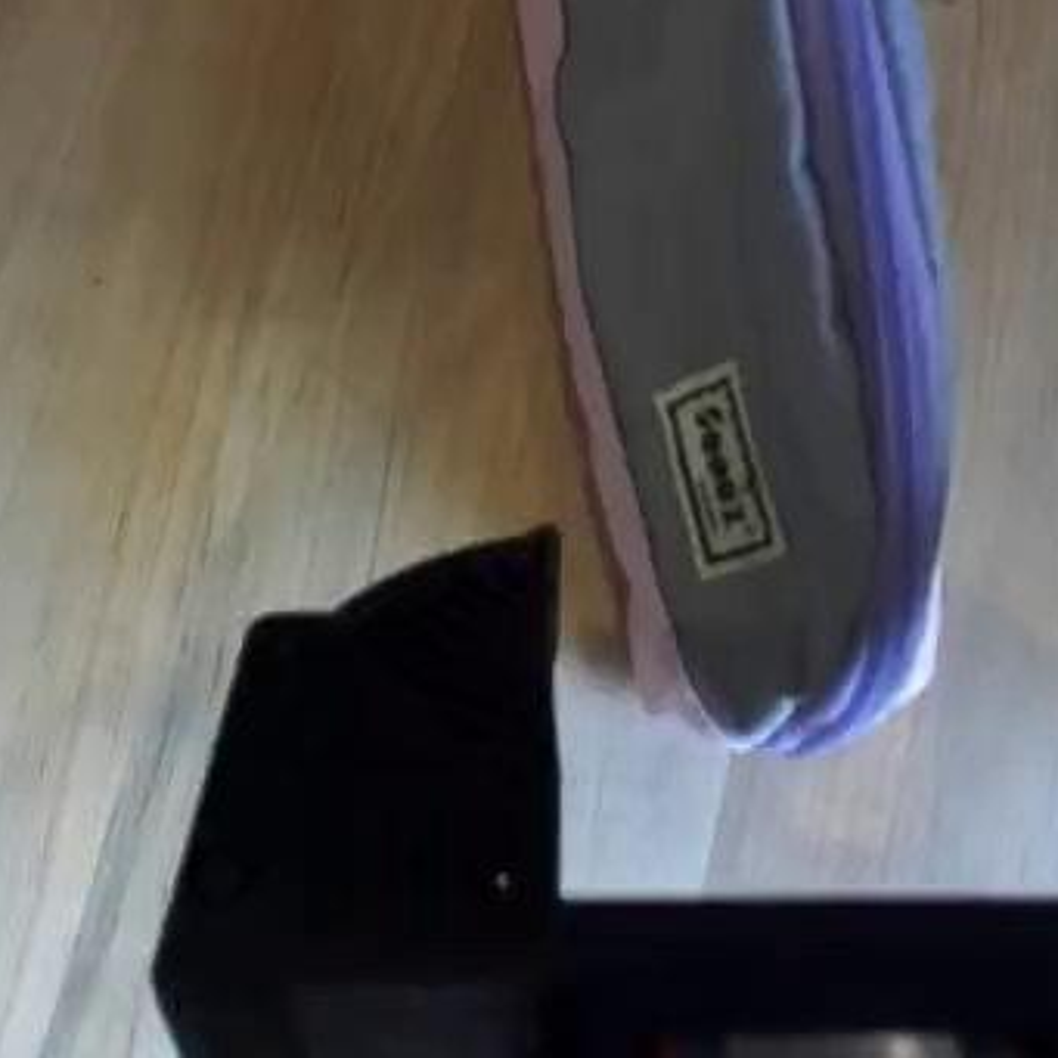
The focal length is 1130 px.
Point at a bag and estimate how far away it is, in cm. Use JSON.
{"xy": [690, 240], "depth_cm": 21.2}
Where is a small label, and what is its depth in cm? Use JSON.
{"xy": [718, 473], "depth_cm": 21.2}
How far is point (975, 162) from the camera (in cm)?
29.6
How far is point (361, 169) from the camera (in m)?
0.289
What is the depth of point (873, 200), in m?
0.179
